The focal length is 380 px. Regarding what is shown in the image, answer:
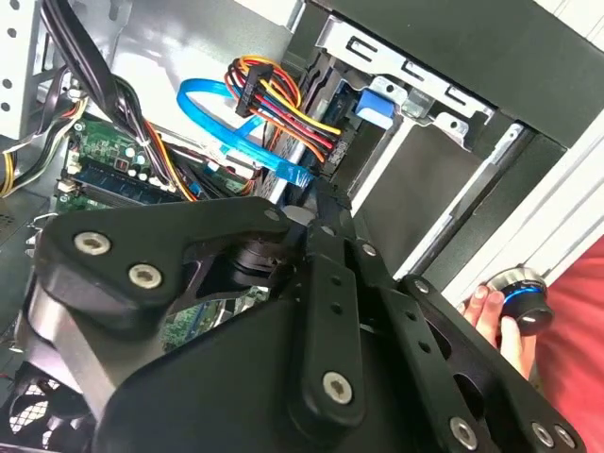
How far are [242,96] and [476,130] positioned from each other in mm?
107

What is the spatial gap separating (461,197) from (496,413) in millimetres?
117

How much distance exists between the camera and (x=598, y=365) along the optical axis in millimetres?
525

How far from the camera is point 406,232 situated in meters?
0.247

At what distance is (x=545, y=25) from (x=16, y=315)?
47.6cm

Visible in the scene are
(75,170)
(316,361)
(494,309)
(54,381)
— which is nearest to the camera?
(316,361)

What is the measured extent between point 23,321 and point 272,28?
0.275 meters

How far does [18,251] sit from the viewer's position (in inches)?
12.38

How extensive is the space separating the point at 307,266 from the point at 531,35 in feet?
0.417

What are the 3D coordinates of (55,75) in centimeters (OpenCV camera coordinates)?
(-14.5, -8.9, 21.9)

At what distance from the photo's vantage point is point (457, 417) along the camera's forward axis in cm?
6.7

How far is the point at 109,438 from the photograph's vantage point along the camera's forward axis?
0.159ft

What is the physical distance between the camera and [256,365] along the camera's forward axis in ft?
0.223

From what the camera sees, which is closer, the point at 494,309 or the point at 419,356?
the point at 419,356

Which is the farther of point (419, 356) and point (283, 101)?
point (283, 101)

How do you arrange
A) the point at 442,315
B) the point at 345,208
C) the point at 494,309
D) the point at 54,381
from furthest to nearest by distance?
the point at 494,309 > the point at 54,381 > the point at 345,208 > the point at 442,315

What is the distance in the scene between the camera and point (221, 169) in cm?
28.4

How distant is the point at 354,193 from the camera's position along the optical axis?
19.4cm

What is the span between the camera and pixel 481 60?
14.4 cm

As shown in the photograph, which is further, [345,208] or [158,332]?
[345,208]

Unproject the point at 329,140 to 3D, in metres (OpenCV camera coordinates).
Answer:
(0.014, -0.039, 0.173)

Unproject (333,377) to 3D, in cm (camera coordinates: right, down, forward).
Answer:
(0.6, 2.6, 6.4)

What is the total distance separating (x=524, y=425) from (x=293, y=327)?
2.06 inches
